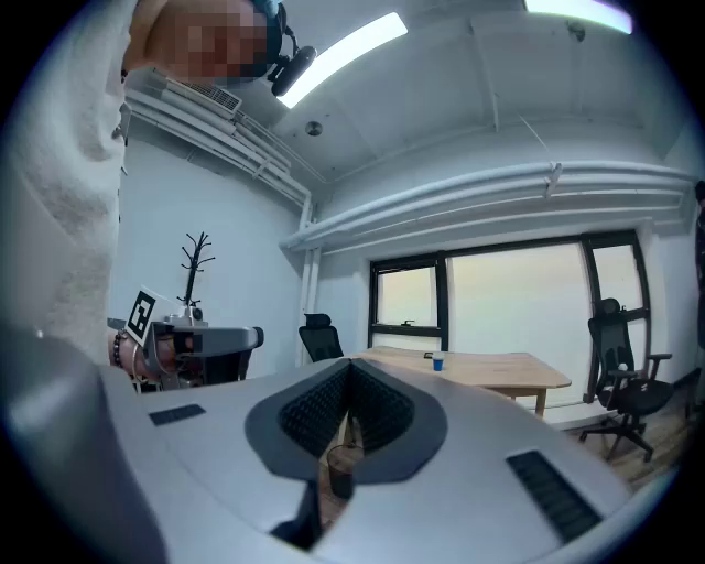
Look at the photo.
Operator: Is the spot at (x=469, y=191) nearer to the camera than the cup seen at (x=437, y=361), or the other way round?
Robot: the cup seen at (x=437, y=361)
Operator: Distance of the spot at (x=333, y=342) from the lens?
Robot: 1.73 metres
Operator: How far does the camera sit from the spot at (x=365, y=212)?
Robot: 1.50 metres
Operator: The spot at (x=344, y=239) is how far from the camera?
Robot: 2.19 metres
Operator: What depth does the camera see the spot at (x=436, y=288) at?
Robot: 1.73 metres
Operator: distance from camera to the spot at (x=267, y=357)?
Robot: 2.01 metres
